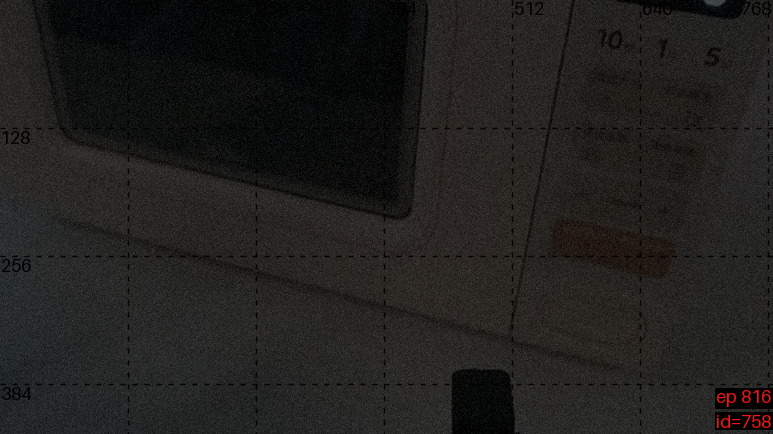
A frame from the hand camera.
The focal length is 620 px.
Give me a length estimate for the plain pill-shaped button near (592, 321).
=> 0.057 m
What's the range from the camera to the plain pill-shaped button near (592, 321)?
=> 0.328 m
